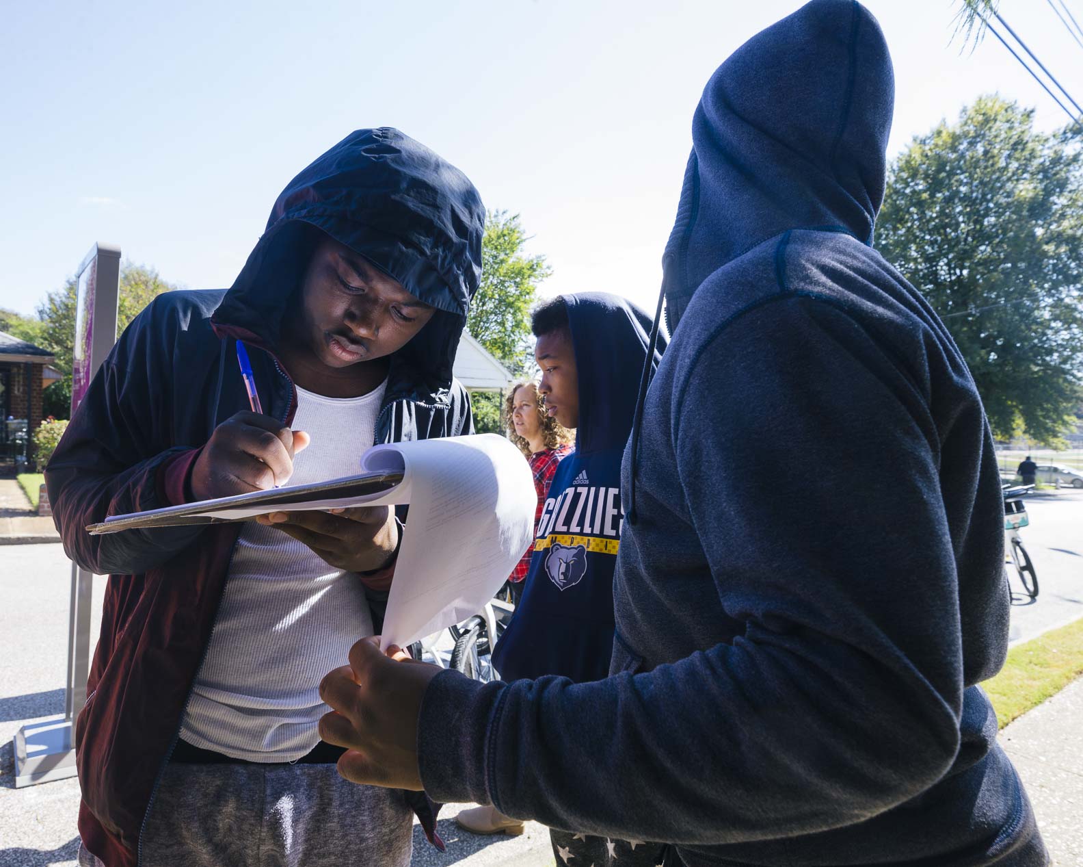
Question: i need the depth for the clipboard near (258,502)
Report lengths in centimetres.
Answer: approx. 74.6 cm

